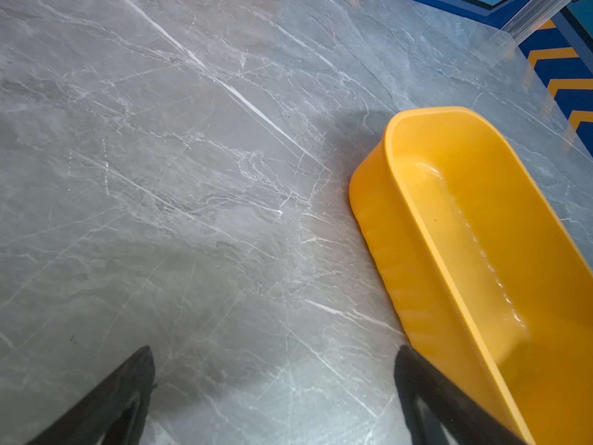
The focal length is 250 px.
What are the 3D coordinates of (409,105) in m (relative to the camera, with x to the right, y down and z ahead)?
(0.145, -0.142, 0.334)

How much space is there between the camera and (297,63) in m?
0.28

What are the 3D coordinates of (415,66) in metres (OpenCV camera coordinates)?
(0.174, -0.215, 0.379)

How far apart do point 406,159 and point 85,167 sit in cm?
28.5

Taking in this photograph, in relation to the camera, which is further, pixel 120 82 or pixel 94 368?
pixel 120 82

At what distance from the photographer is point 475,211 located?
0.28 meters

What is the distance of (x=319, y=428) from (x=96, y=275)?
16.3 cm

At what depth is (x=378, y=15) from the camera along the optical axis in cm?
39.1

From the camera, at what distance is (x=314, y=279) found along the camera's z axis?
0.19m

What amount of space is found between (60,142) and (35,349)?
118mm

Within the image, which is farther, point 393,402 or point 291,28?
point 291,28

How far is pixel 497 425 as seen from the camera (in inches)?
2.59

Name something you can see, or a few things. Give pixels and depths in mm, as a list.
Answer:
- bin [391,270]: 199 mm

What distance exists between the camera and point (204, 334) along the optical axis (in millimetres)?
152

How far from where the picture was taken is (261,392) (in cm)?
15.4

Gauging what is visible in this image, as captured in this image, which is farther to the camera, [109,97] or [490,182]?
[490,182]

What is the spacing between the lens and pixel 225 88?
223mm

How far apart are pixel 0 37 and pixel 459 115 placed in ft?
1.20
